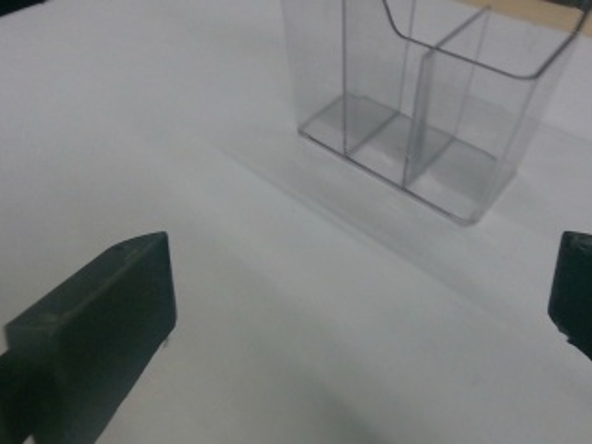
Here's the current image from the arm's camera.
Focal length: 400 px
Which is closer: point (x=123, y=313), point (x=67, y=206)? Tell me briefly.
Looks like point (x=123, y=313).
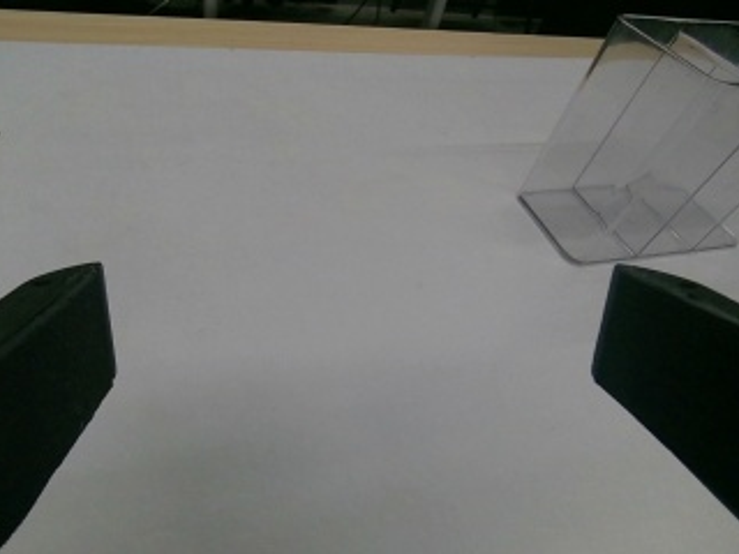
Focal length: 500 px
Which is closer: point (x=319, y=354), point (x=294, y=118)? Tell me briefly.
Looks like point (x=319, y=354).
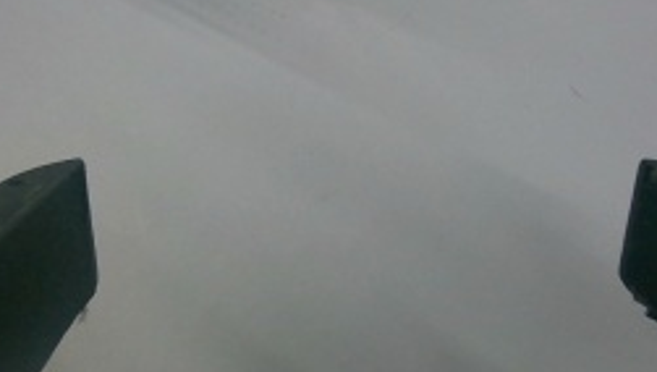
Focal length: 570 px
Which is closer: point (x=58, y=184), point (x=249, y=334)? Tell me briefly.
Looks like point (x=58, y=184).
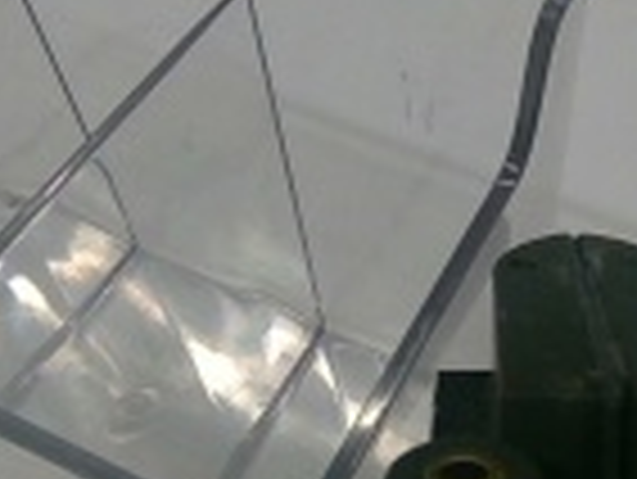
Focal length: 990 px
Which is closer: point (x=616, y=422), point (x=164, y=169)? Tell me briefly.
Looks like point (x=616, y=422).
